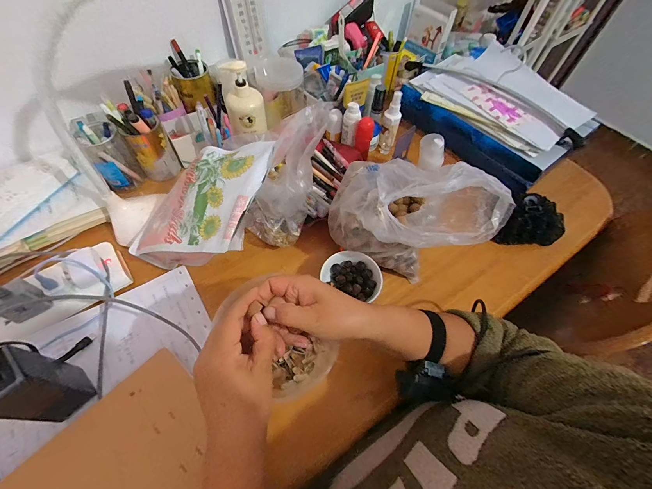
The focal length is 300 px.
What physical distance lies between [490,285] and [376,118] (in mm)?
457

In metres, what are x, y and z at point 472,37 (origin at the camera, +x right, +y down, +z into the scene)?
(0.457, -0.646, 0.928)

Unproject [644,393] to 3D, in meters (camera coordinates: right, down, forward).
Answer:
(0.254, 0.119, 0.237)

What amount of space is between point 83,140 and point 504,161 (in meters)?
0.81

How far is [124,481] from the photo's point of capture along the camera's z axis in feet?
1.14

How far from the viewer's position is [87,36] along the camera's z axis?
55.7 centimetres

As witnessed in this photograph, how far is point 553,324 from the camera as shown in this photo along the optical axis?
0.64 m

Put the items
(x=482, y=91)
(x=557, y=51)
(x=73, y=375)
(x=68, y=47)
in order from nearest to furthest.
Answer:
(x=73, y=375) < (x=68, y=47) < (x=482, y=91) < (x=557, y=51)

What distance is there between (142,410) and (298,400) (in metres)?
0.20

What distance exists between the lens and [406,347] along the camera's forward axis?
1.117 ft

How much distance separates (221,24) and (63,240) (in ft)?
1.74

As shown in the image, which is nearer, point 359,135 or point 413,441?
point 413,441

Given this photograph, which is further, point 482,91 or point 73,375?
point 482,91

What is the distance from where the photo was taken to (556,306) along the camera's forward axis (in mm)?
637

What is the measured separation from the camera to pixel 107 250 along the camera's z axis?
49.6 centimetres

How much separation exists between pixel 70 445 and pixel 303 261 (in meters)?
0.38

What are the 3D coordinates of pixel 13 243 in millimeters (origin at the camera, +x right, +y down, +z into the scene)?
(-524, -1, 498)

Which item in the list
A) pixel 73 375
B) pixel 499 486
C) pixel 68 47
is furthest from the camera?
pixel 68 47

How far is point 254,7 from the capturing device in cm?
61.3

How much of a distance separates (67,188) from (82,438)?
0.44 metres

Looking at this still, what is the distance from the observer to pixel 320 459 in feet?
1.29

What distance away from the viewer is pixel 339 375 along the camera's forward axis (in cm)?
44.6

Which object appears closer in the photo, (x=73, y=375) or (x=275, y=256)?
(x=73, y=375)
